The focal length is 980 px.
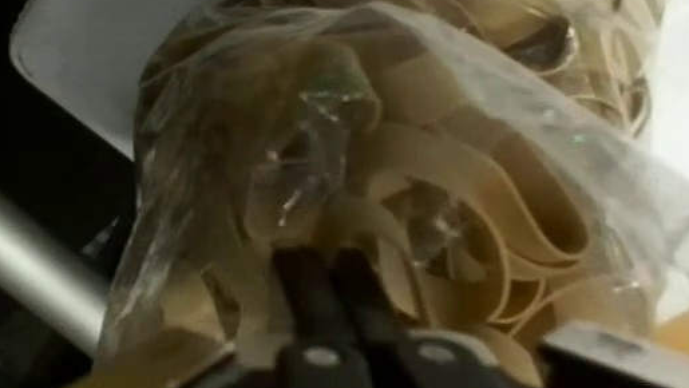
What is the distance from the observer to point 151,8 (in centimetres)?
36.8

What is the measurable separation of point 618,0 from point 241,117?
0.395 ft

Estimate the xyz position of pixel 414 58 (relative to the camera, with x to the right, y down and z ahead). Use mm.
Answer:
(12, -26, 192)

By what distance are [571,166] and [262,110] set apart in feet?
0.191

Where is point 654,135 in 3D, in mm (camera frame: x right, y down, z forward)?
(106, -20, 371)

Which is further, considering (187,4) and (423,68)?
(187,4)

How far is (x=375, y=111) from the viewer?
0.621ft

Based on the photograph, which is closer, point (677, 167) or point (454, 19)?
point (454, 19)

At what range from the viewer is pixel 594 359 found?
5.05 inches

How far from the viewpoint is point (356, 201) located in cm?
18.7

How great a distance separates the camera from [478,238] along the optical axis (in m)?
0.196

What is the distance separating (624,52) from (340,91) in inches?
4.06

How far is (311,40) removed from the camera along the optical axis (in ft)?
0.638

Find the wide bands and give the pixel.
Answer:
[513, 196]

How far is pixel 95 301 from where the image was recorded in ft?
1.455

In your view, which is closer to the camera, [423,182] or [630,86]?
[423,182]

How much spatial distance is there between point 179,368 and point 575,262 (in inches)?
4.03

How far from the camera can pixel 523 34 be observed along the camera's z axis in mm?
254
